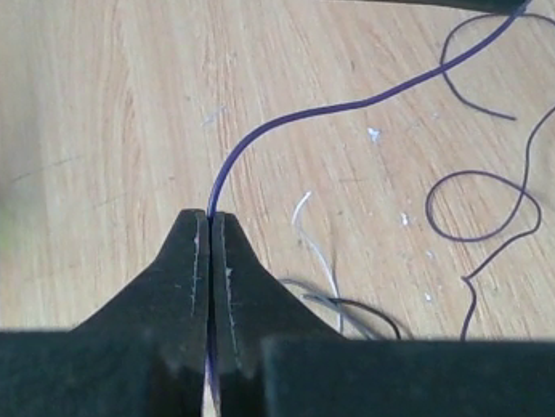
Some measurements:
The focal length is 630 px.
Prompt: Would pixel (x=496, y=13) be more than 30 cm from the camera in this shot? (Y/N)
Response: N

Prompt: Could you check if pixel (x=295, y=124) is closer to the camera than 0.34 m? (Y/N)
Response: N

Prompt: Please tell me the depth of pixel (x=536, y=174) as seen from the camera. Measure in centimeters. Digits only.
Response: 41.3

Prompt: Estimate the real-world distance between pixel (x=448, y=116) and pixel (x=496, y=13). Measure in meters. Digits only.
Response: 0.230

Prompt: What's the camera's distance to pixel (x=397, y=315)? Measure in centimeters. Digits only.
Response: 40.5

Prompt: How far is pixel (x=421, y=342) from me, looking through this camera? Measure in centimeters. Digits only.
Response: 3.5

